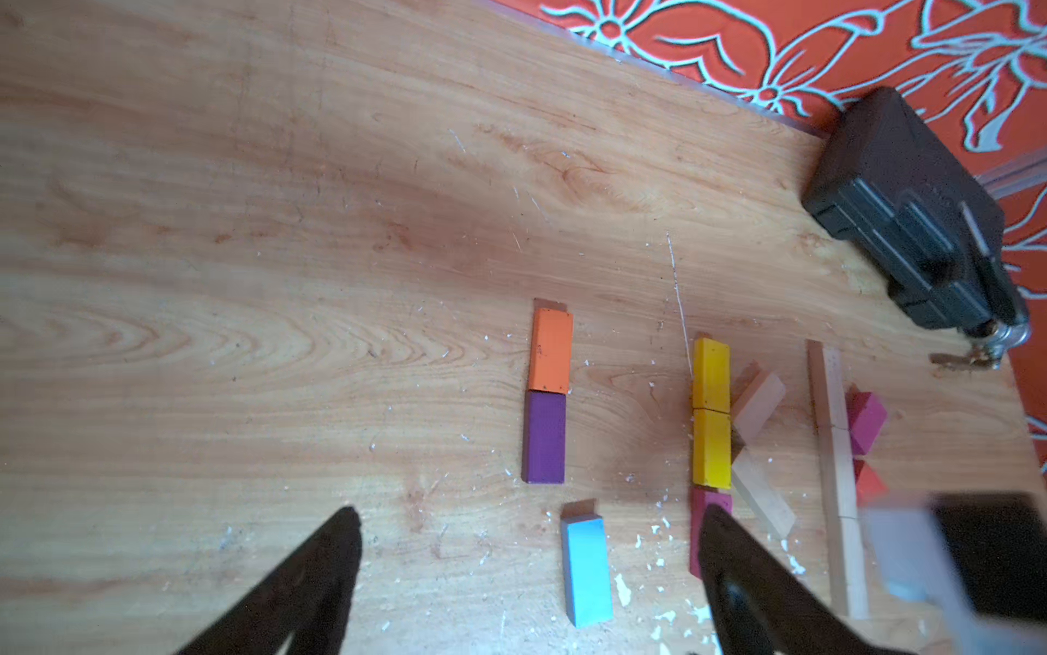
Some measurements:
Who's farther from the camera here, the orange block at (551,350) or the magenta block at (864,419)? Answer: The magenta block
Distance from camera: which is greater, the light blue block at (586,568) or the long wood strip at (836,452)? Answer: The long wood strip
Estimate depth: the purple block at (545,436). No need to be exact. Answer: 27 cm
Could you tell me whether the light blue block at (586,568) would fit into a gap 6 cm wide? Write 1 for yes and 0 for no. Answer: 1
